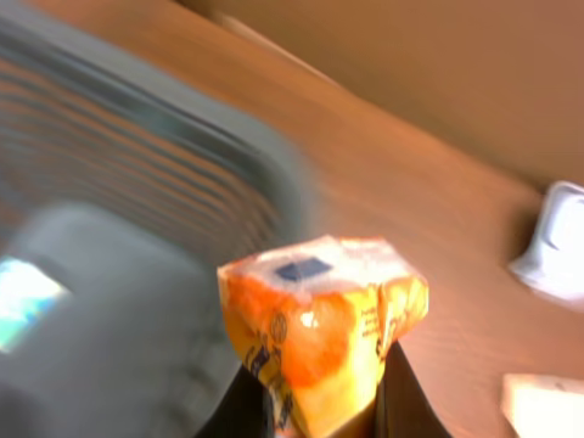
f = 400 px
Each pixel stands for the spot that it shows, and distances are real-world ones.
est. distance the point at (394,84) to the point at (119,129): 0.449 meters
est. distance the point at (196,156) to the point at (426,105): 0.453 meters
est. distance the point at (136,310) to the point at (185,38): 0.409 meters
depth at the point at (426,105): 0.602 meters
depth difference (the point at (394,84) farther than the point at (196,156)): 0.337 meters
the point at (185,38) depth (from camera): 0.598 meters
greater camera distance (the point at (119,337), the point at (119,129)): The point at (119,337)
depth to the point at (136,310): 0.425 meters
